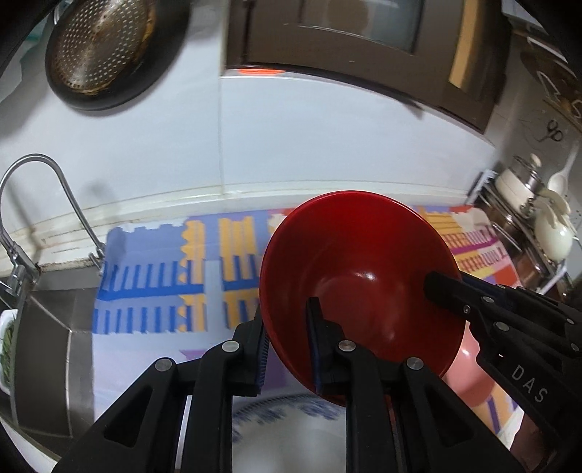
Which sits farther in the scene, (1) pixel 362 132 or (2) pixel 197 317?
(1) pixel 362 132

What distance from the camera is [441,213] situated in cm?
50.4

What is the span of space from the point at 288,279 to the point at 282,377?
0.559 ft

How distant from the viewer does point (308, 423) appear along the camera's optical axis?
18.5cm

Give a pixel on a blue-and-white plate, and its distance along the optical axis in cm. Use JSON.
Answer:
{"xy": [291, 415], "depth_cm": 18.6}

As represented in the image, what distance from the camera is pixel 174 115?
9.67 inches

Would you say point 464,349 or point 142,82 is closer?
point 142,82

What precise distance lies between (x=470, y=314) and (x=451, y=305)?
0.015 meters

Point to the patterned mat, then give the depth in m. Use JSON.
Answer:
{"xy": [156, 277], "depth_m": 0.298}

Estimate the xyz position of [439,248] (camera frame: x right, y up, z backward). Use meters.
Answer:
(0.098, -0.001, -0.121)

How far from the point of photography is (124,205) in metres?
0.323

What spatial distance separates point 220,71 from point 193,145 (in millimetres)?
120

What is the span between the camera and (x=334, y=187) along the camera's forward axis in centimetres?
42.2

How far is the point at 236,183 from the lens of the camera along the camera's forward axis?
367 millimetres

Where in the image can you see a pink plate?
(469, 378)

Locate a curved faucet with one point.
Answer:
(71, 199)

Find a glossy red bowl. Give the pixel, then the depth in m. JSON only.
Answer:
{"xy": [357, 269], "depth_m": 0.159}

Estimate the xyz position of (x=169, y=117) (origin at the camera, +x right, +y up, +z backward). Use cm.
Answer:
(-16.8, 18.4, -24.5)

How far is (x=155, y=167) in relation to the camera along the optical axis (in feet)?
0.972

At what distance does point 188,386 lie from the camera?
0.208 feet

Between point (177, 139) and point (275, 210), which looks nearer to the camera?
point (177, 139)

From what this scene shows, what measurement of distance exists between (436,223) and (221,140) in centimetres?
51.9
